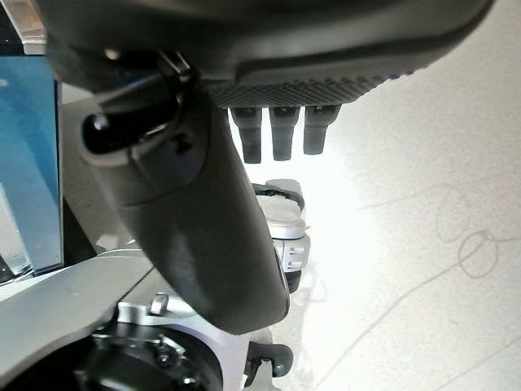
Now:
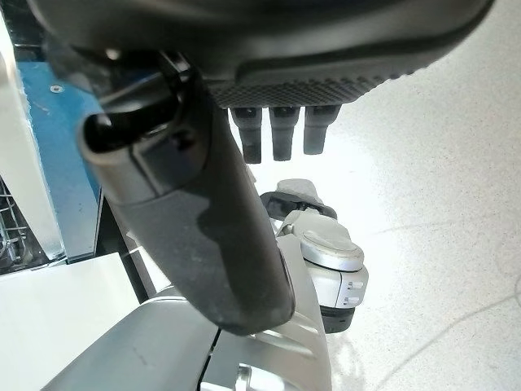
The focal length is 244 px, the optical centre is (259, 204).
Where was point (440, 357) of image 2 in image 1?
[408, 319]
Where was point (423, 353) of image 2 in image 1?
[393, 318]
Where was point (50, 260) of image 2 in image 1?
[15, 275]
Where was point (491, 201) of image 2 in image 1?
[437, 172]
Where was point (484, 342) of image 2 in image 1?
[445, 300]
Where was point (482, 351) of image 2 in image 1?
[444, 309]
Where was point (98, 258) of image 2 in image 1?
[67, 268]
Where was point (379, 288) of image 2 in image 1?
[348, 263]
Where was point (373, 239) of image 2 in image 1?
[338, 218]
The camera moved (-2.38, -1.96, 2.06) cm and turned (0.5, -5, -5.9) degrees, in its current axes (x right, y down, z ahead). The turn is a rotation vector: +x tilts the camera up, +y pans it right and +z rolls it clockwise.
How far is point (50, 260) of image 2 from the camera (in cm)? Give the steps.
Same point in image 1: (15, 275)
Lens distortion: small
With the camera's turn undone = (15, 275) rotated by (-0.5, 5, 5.9) degrees = (48, 249)
Disparity in y = 249 − 260 = -11 px
Pixels from centre = 249 − 204 = 45 px
Depth = (focal length × move down − pixels from centre × move ahead) / disparity = (244 × (-1.96) − 45 × 2.06) / (-11) = (-478.24 − 92.7) / (-11) = -570.94 / (-11) = 51.9 cm
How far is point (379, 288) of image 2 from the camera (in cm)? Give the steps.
Same point in image 1: (348, 263)
Lens distortion: small
With the camera's turn undone = (348, 263) rotated by (-0.5, 5, 5.9) degrees = (366, 278)
Disparity in x = 366 − 379 = -13 px
Pixels from centre = 366 − 259 = 107 px
Depth = (focal length × move right − pixels from centre × move ahead) / disparity = (244 × (-2.38) − 107 × 2.06) / (-13) = (-580.72 − 220.42) / (-13) = -801.14 / (-13) = 61.6 cm
